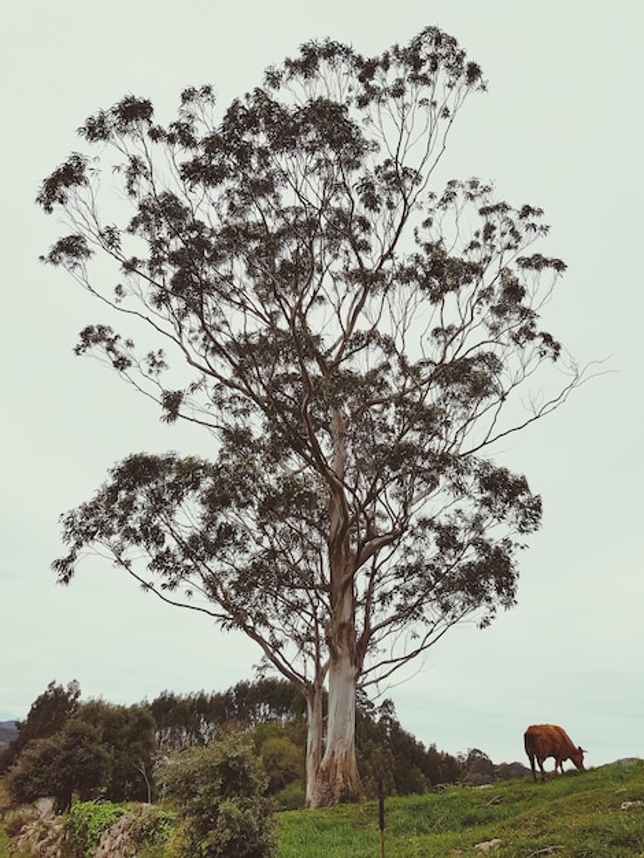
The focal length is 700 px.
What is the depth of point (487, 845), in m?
8.602
